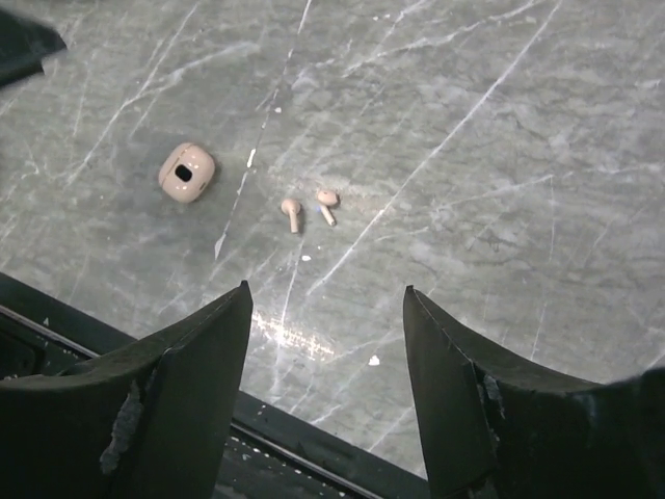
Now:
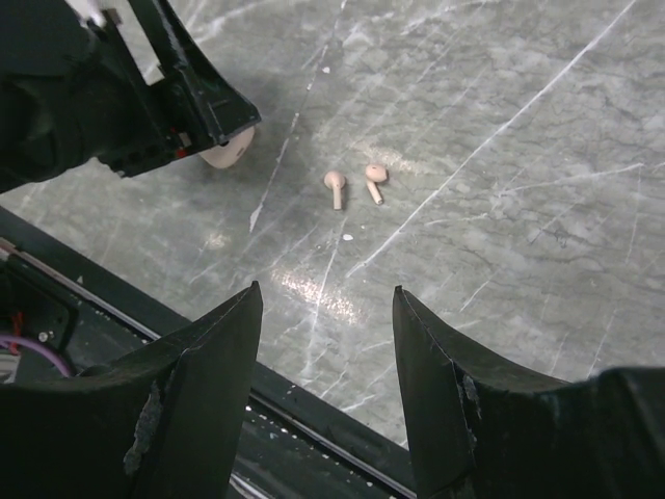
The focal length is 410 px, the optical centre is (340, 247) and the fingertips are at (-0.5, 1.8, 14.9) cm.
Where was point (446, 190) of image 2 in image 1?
[391, 208]
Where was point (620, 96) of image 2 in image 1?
[528, 119]
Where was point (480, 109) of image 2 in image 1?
[414, 137]
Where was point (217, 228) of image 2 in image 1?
[183, 259]
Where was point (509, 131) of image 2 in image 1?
[441, 154]
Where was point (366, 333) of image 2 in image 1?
[328, 345]
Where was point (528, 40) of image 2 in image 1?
[449, 77]
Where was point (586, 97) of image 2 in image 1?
[501, 122]
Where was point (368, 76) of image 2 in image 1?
[315, 113]
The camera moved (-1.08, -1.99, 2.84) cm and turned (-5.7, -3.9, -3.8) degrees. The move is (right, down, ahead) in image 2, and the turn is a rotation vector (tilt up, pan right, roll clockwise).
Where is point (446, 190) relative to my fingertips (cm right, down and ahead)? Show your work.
Same point in image 1: (391, 208)
Lens distortion: small
With the camera's turn undone = (391, 208) rotated by (5.7, 3.9, 3.8) degrees = (424, 170)
Disparity in x = 424 - 446 = -22 px
Pixels from centre = 424 - 340 = 84 px
Depth = (focal length · move right - pixels from centre · move ahead) / disparity = (410 · (-1.08) - 84 · 2.84) / (-22) = (-442.8 - 238.56) / (-22) = -681.36 / (-22) = 31.0 cm
Right of the camera = (x - centre x) · depth / focal length = (446 - 340) · 31.0 / 410 = 8.0 cm
Down from the camera = (y - centre y) · depth / focal length = (190 - 247) · 31.0 / 410 = -4.3 cm
From the fingertips = (right, down, depth) - fingertips = (8.0, -4.3, 31.0) - (-0.5, 1.8, 14.9) = (8.5, -6.1, 16.1) cm
Is that point where the fingertips would close? no
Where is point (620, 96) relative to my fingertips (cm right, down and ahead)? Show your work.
Same point in image 1: (528, 119)
Lens distortion: small
With the camera's turn undone = (528, 119) rotated by (5.7, 3.9, 3.8) degrees = (581, 82)
Disparity in x = 581 - 620 = -39 px
Pixels from centre = 581 - 340 = 241 px
Depth = (focal length · move right - pixels from centre · move ahead) / disparity = (410 · (-1.08) - 241 · 2.84) / (-39) = (-442.8 - 684.44) / (-39) = -1127.24 / (-39) = 28.9 cm
Right of the camera ≈ 20.0 cm
Down from the camera ≈ -10.8 cm
From the fingertips = (right, down, depth) - fingertips = (20.0, -10.8, 28.9) - (-0.5, 1.8, 14.9) = (20.5, -12.6, 14.0) cm
Is that point where the fingertips would close? no
